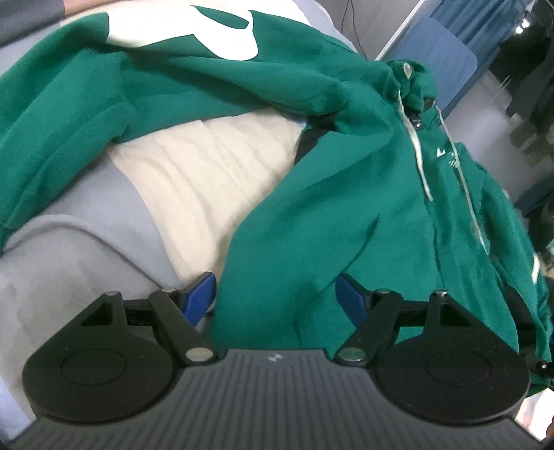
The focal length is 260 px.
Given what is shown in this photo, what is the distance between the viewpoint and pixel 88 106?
123 mm

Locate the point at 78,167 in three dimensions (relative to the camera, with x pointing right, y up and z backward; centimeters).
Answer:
(-12.3, 3.3, -12.3)

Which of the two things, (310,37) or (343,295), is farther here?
(310,37)

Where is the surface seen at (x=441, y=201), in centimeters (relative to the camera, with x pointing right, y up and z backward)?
(28.0, 3.1, -37.2)

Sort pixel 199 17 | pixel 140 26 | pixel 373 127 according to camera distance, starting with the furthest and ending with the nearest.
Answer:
1. pixel 373 127
2. pixel 199 17
3. pixel 140 26

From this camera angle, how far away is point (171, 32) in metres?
0.189

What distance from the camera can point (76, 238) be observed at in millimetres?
124

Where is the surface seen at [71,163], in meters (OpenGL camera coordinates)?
(-0.123, 0.034, -0.117)

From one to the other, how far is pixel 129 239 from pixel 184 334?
10.2cm

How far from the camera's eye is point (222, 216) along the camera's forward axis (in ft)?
0.654

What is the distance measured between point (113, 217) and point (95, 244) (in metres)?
0.024

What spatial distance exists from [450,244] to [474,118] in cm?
199.3

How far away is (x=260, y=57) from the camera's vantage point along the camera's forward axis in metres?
0.289

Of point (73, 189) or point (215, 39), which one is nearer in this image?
point (73, 189)

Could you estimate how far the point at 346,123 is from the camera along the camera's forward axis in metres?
0.313

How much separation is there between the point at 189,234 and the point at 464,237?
0.433 m

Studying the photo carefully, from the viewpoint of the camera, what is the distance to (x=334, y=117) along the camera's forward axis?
0.315 meters

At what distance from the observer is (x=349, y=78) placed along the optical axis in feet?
1.257

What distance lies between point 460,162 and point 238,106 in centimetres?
48.1

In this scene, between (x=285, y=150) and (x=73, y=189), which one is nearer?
(x=73, y=189)

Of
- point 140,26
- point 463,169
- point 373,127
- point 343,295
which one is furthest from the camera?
point 463,169

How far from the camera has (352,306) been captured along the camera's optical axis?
0.115 meters

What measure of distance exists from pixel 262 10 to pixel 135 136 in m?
0.335
